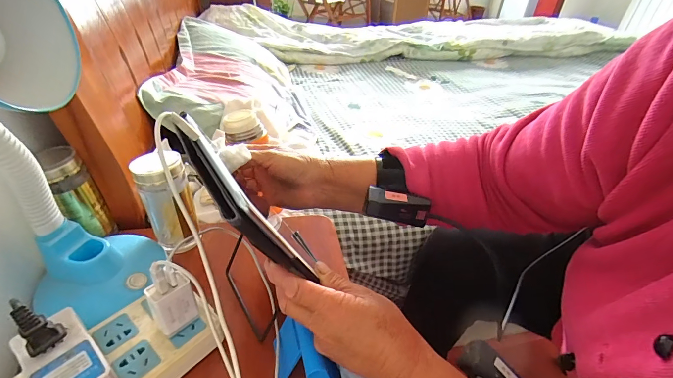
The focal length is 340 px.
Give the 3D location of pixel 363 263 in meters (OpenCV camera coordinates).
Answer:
(0.049, 0.139, 0.625)

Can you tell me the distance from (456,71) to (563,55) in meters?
0.54

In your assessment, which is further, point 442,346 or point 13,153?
point 442,346

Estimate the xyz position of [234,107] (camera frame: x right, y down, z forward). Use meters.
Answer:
(-0.216, -0.173, 0.706)

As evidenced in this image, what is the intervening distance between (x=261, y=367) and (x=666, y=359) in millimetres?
328

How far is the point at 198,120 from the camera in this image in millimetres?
685

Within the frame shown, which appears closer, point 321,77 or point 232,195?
point 232,195

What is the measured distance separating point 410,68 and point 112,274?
1.20m

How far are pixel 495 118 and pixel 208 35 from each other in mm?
903

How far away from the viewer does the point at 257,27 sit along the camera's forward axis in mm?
1391

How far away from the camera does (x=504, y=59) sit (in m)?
1.40

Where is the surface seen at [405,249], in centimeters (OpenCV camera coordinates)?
(13.1, 11.4, 64.4)

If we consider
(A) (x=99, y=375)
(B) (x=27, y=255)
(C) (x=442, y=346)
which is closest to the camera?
(A) (x=99, y=375)

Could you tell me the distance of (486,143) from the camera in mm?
383

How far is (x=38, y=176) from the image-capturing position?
329mm

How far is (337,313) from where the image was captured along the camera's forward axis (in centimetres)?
27.6

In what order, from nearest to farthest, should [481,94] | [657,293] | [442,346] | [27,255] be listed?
1. [657,293]
2. [27,255]
3. [442,346]
4. [481,94]

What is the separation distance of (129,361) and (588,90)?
0.46 m

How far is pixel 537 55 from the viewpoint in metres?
1.42

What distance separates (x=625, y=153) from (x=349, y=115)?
31.56 inches

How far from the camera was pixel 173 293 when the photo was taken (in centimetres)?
32.0

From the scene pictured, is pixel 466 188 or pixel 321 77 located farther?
pixel 321 77

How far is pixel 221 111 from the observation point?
0.73 m
